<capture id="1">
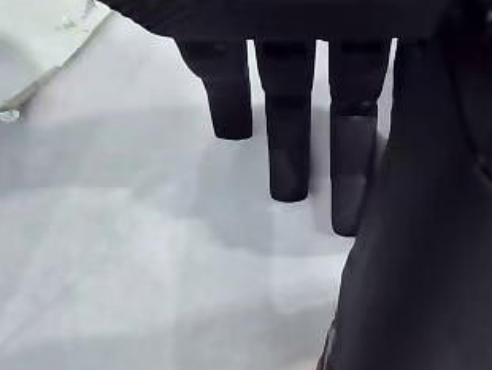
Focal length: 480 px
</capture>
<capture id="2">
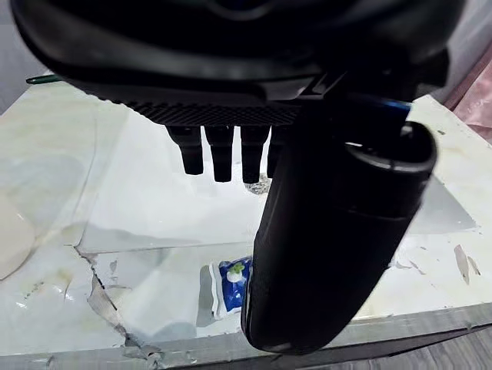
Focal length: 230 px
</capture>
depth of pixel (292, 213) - 5.8 cm
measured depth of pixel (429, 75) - 4.9 cm
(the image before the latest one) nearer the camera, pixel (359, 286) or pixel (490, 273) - pixel (490, 273)
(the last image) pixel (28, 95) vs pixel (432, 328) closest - pixel (432, 328)
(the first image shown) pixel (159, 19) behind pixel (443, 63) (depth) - 2.1 cm
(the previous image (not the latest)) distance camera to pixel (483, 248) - 5.6 cm
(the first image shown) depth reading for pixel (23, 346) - 28.1 cm
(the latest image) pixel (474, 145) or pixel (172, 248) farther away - pixel (474, 145)
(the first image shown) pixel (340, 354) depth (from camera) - 8.7 cm
